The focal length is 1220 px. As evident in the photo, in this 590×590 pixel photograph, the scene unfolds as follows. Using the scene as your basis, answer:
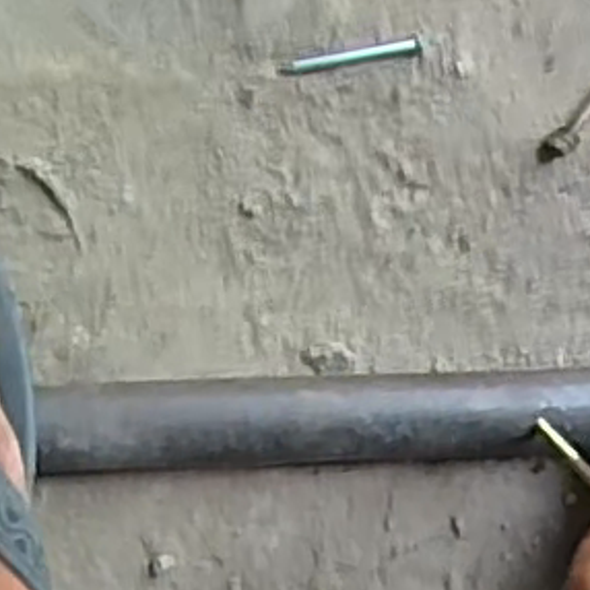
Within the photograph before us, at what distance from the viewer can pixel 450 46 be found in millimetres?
442

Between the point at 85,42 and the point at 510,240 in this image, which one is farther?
the point at 510,240

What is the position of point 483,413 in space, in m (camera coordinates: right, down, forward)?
(0.066, 0.041, 0.432)

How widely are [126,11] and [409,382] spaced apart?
16.3 cm

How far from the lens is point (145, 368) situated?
43.5cm

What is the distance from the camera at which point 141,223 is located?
42.9 centimetres

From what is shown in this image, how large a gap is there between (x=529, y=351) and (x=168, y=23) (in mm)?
182

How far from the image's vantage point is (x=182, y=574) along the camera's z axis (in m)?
0.447

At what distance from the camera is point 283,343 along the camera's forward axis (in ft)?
1.458

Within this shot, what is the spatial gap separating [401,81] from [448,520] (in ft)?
0.542

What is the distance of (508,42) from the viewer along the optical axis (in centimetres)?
44.7

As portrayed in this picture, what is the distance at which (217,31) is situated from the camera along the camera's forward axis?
16.70 inches

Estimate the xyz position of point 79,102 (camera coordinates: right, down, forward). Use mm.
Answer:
(-74, -67, 417)

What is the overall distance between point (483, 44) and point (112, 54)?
0.134 meters

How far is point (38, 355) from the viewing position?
1.405ft

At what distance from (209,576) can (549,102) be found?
214 millimetres

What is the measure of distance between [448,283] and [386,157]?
5.3 centimetres

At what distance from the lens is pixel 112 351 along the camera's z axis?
0.433m

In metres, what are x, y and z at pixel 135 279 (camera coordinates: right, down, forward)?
(-0.057, -0.006, 0.431)
